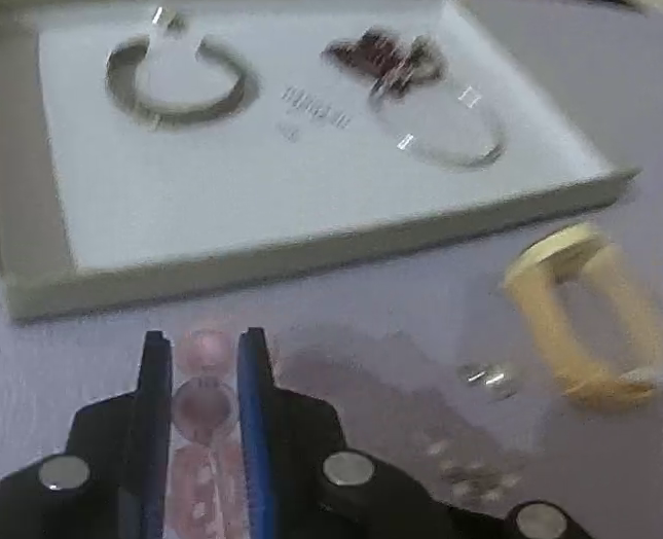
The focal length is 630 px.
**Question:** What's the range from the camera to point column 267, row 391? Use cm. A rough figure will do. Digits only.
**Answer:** 10

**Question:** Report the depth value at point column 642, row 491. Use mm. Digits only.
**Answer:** 217

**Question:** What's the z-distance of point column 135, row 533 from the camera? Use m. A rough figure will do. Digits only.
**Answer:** 0.07

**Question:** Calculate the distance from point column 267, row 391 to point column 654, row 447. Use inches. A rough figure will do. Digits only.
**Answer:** 8

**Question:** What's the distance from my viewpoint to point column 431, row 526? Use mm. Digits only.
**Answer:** 74

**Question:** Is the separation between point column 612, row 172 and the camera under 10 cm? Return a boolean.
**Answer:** False

